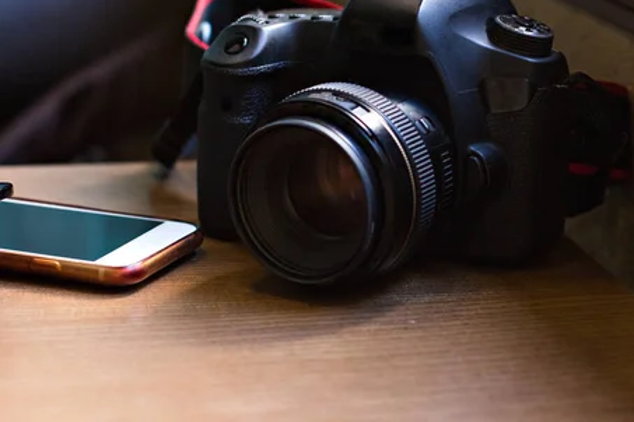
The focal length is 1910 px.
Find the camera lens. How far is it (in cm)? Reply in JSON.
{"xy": [336, 183], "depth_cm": 73.1}
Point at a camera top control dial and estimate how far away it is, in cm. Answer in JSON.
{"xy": [521, 35], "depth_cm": 72.4}
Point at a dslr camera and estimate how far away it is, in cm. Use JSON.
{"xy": [393, 129], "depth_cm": 69.7}
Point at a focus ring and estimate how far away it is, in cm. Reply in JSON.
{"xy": [405, 141], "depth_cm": 69.7}
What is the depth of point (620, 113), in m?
0.78
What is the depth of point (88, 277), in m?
0.71
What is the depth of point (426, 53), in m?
0.72
